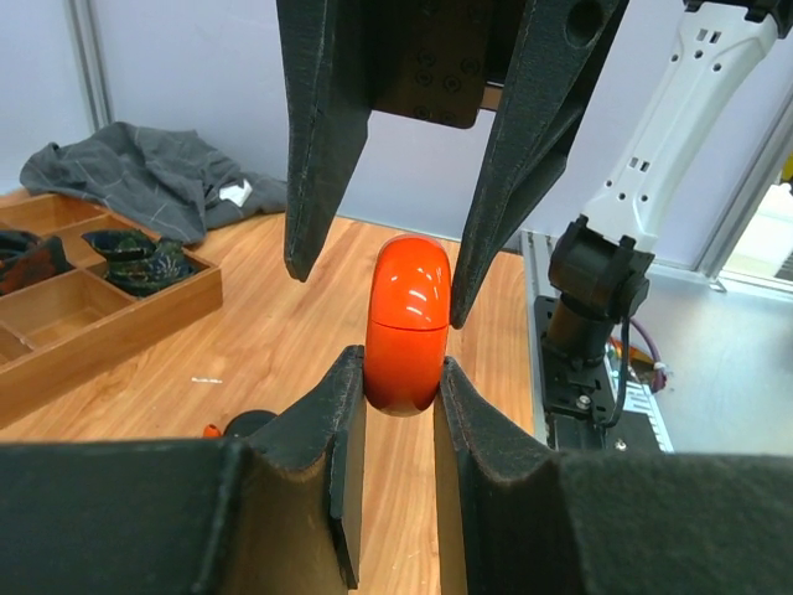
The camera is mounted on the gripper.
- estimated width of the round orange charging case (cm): 1.9
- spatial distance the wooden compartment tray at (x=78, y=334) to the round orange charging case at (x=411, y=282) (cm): 37.3
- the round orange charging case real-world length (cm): 4.6
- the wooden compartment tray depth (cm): 38.1
